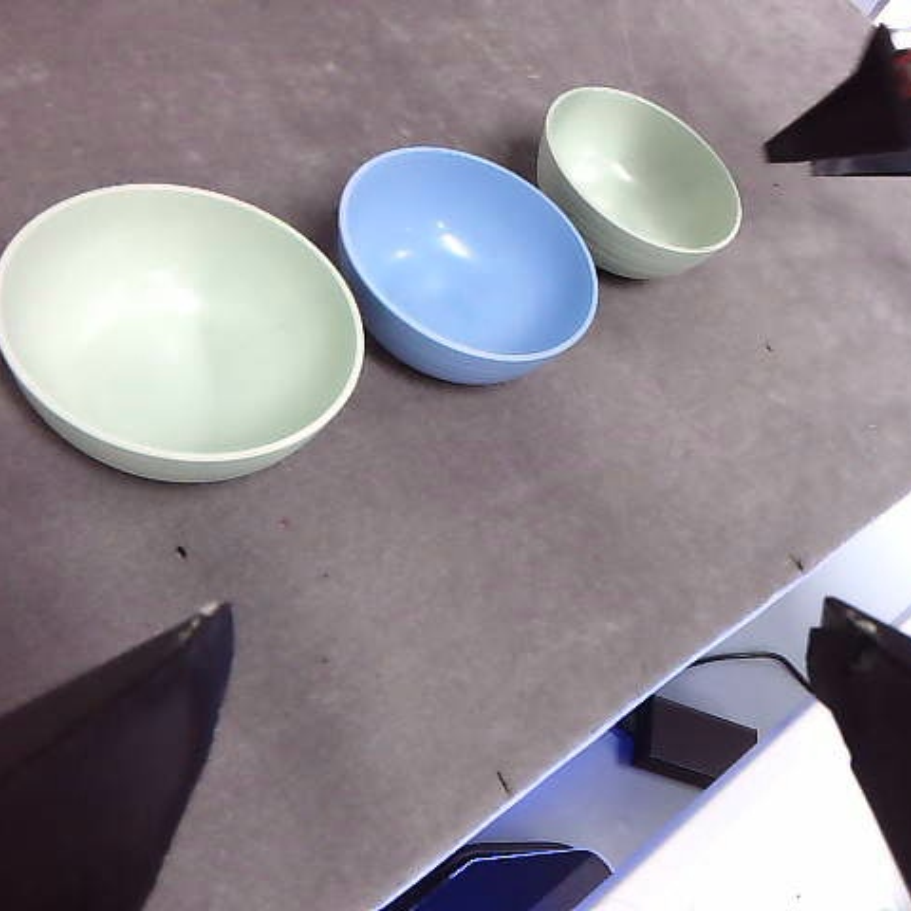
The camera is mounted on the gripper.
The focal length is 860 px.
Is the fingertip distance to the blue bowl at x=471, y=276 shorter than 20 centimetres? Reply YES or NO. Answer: NO.
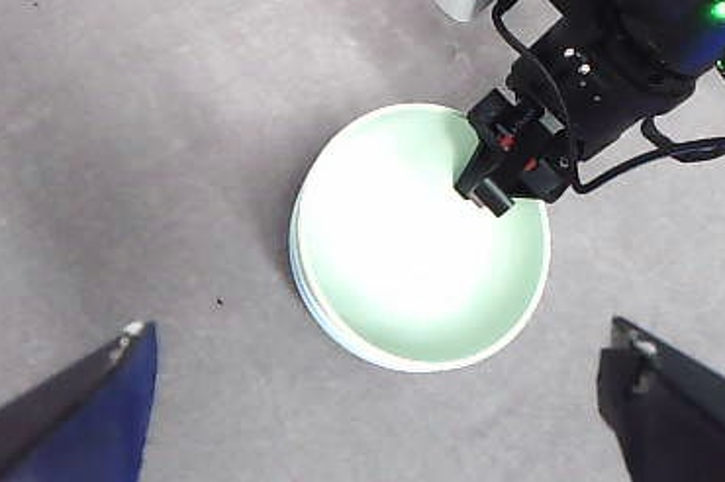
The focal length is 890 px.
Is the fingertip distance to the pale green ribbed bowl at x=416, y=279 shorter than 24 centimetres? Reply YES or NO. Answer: NO.
